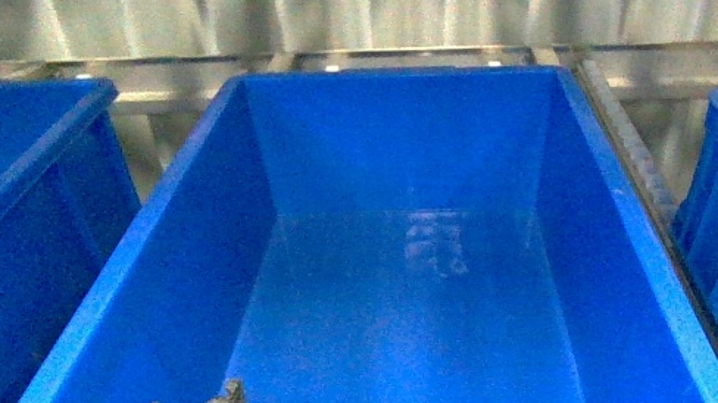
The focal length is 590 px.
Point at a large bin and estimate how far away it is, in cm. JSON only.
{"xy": [424, 265], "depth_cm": 65.2}
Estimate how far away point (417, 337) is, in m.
0.565
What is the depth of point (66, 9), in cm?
104.6
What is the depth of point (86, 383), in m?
0.315
